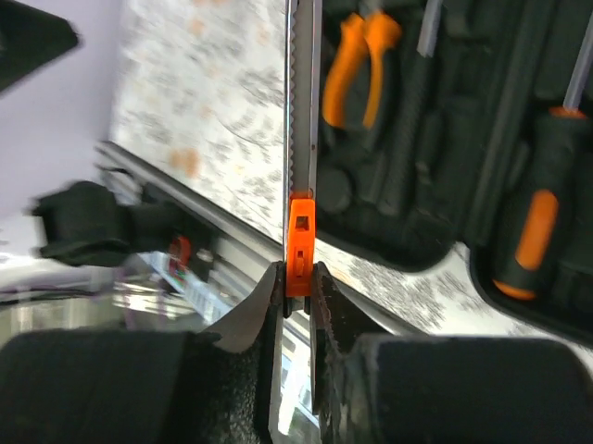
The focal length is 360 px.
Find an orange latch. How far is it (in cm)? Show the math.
Location: (301, 221)
Opposite edges: (298, 296), (303, 198)
Size in pixels = sqrt((303 - 298)^2 + (296 - 198)^2) = 98 px
True size ≈ 3.5 cm
Depth = focal length * true size / size in pixels = 360 * 3.5 / 98 = 12.9 cm
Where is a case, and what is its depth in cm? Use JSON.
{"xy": [503, 60], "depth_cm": 19.5}
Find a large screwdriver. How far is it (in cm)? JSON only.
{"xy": [540, 203], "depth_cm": 18.1}
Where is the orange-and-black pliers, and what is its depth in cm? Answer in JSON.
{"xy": [372, 36], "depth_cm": 24.7}
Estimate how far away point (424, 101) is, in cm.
23.0
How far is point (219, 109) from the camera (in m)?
0.410
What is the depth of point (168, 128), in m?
0.489
